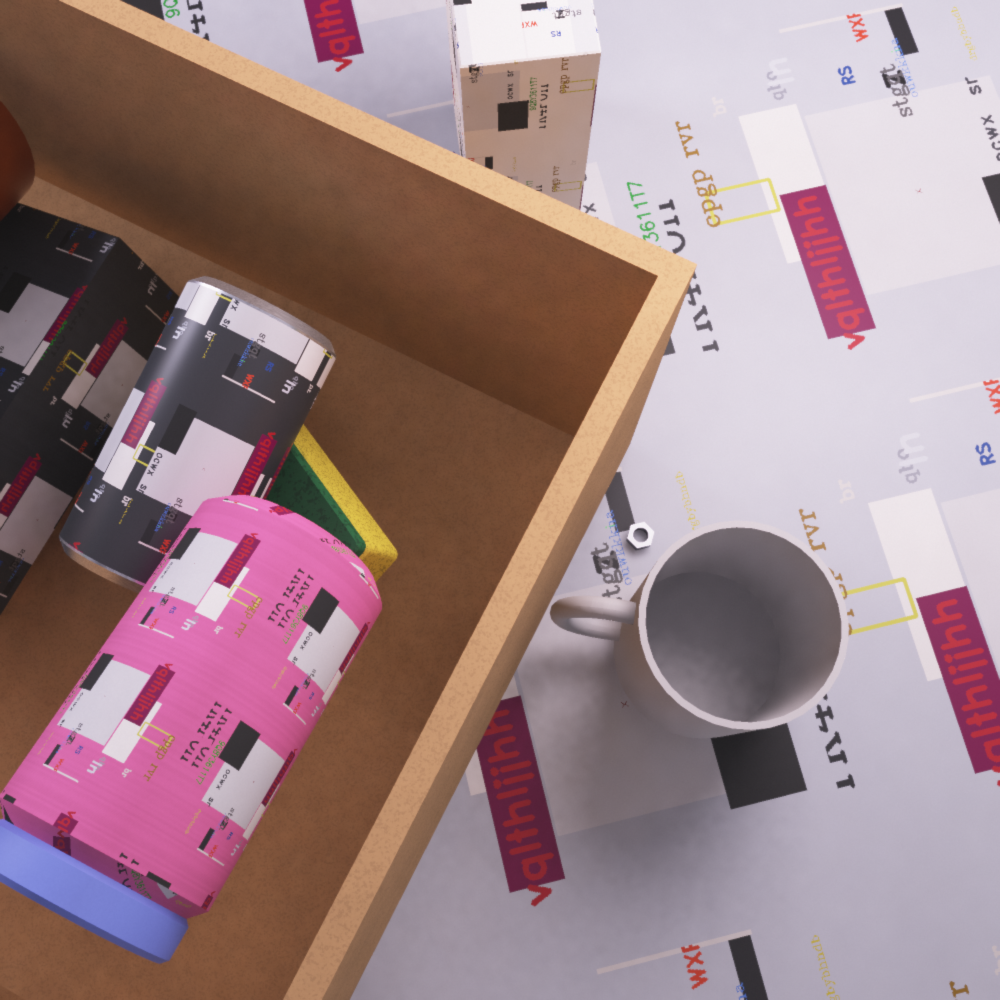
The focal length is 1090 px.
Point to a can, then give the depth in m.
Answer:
(197, 427), 0.414 m

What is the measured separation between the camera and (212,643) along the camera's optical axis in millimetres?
352

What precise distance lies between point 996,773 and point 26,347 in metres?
0.519

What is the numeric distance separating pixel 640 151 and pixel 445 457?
8.69 inches

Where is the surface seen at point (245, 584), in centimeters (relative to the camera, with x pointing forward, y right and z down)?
(36.1, -8.4, 2.8)

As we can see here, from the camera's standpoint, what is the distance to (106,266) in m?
0.510

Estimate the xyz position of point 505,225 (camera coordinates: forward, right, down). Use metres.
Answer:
(0.410, 0.002, -0.103)

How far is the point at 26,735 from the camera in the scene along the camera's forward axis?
563 mm

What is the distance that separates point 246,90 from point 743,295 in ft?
1.047

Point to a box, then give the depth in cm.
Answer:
(526,89), 49.7 cm

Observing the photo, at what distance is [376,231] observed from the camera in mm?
473

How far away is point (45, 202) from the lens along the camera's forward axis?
63.8cm

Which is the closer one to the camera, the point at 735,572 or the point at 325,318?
the point at 735,572

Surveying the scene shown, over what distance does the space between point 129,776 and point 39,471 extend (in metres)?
0.235

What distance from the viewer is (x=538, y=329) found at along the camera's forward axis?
48.6 centimetres

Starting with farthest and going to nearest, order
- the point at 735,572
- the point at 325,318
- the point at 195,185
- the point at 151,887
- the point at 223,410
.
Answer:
the point at 325,318 > the point at 735,572 > the point at 195,185 > the point at 223,410 > the point at 151,887

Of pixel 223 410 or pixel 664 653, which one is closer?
pixel 223 410

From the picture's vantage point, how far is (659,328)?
1.258ft

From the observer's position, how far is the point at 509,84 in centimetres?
49.2
